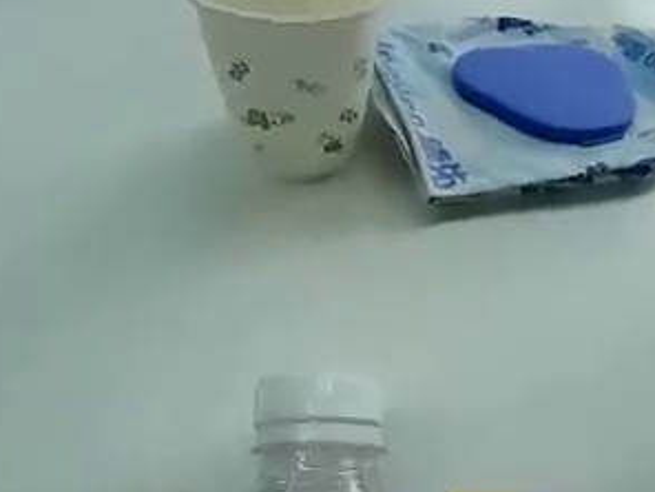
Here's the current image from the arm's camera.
[INFO] which nearer the table near <38, 326> vs the cream cup near <288, 52>: The cream cup.
[INFO] estimated depth of the blue-and-white packet near <569, 96>: 20.2 centimetres.
[INFO] viewer distance to pixel <220, 466>: 12.9 centimetres.
[INFO] spatial distance the blue-and-white packet near <569, 96> to the cream cup near <288, 52>: 15.1 centimetres.
[INFO] pixel <69, 346> range from camera: 14.9 centimetres.
[INFO] line length pixel <149, 442> to the table near <38, 326>: 6.7 centimetres.
